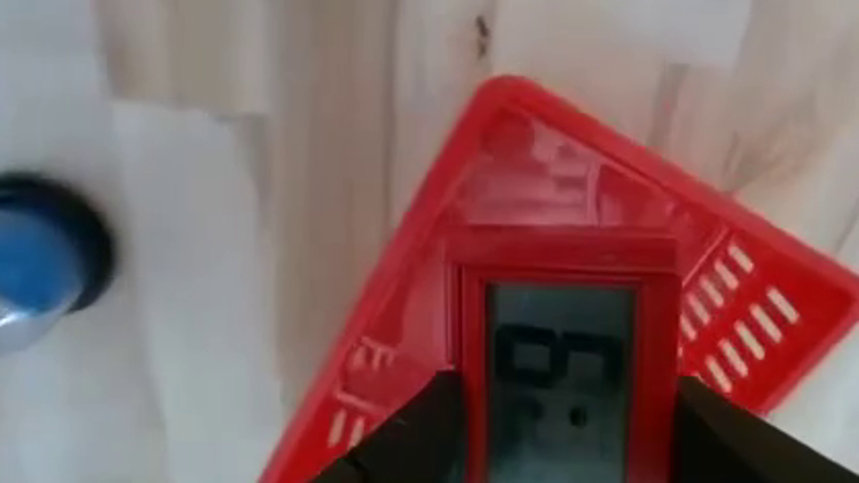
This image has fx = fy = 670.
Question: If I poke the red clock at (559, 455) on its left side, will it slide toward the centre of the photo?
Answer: no

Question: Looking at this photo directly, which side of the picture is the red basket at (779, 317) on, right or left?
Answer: right

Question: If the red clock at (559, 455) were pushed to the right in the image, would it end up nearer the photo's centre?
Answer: no

